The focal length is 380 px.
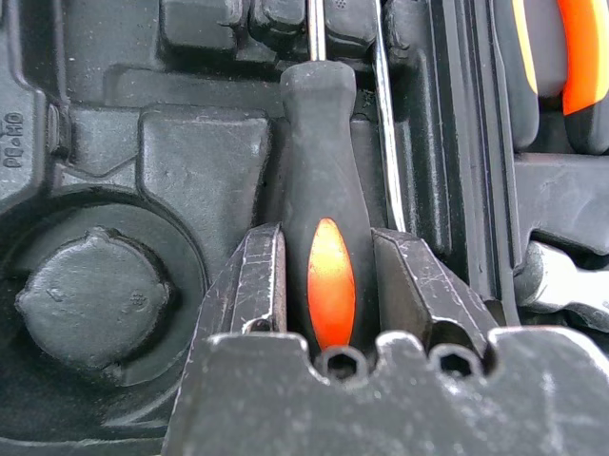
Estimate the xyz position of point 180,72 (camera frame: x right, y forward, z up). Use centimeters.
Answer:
(-3.6, 10.9, 4.5)

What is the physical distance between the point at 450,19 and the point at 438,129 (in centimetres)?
3.3

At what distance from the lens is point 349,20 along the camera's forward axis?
0.358 ft

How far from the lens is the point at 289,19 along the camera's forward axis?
105 millimetres

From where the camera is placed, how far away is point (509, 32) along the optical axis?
117 millimetres

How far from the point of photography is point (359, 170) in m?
0.112

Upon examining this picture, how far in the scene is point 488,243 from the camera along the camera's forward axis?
10.7 cm

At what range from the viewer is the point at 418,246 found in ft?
0.272

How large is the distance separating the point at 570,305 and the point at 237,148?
0.372ft

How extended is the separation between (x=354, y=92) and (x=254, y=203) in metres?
0.037

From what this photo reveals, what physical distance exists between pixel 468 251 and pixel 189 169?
0.078m

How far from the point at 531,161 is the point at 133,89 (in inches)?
4.80

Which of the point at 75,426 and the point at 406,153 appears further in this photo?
the point at 406,153

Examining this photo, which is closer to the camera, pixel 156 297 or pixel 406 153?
pixel 156 297

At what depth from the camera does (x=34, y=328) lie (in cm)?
8.4

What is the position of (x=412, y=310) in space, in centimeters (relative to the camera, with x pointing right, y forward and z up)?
(1.9, 6.7, -1.5)

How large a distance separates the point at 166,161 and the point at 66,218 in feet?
0.092

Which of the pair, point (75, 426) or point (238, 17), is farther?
point (238, 17)

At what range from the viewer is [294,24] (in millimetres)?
106

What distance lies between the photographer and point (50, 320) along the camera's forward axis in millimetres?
85

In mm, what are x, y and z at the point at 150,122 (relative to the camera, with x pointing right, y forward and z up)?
(-37, 92, 26)
